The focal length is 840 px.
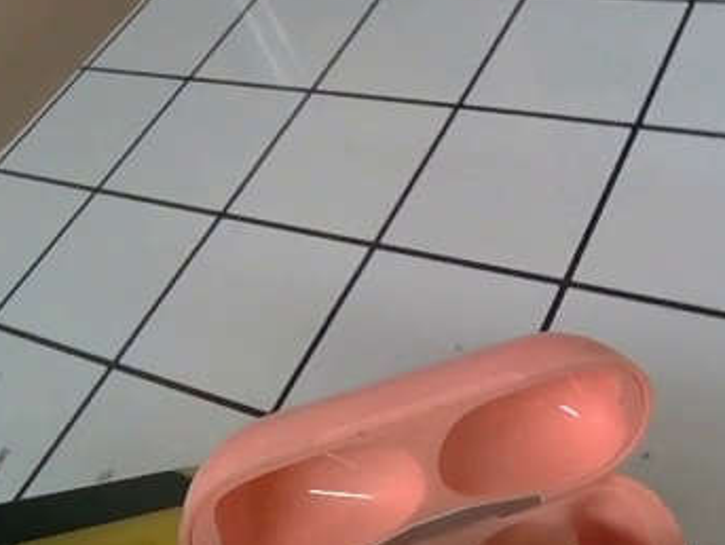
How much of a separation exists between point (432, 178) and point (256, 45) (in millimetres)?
198

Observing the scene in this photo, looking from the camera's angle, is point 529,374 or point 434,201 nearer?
point 529,374

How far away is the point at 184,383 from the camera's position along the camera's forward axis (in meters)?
0.398

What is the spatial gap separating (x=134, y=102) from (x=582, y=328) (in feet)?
1.174

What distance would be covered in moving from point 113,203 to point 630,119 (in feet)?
0.973

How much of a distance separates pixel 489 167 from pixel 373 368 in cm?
12.4

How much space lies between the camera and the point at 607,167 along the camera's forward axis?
1.289 feet

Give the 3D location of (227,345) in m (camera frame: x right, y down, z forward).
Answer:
(-0.063, 0.035, 0.404)

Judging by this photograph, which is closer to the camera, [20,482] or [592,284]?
[592,284]

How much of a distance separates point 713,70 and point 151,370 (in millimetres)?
314

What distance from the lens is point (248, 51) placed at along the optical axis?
56.4 centimetres

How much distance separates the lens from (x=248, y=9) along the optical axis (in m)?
0.599

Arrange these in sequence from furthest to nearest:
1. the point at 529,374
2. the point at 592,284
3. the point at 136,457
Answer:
1. the point at 136,457
2. the point at 592,284
3. the point at 529,374

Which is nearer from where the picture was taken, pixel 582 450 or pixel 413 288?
pixel 582 450

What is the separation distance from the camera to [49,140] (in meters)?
0.577

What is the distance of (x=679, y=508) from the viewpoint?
279 mm

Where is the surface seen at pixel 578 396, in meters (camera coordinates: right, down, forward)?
(0.028, 0.016, 0.104)

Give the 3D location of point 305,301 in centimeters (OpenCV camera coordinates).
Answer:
(-2.6, 1.4, 40.5)

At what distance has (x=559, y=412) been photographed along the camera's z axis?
0.105 meters

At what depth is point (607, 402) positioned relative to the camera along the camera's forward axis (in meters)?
0.103

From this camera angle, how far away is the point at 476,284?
0.375 m

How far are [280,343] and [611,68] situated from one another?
0.224m

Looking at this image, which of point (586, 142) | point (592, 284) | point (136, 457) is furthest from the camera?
point (586, 142)
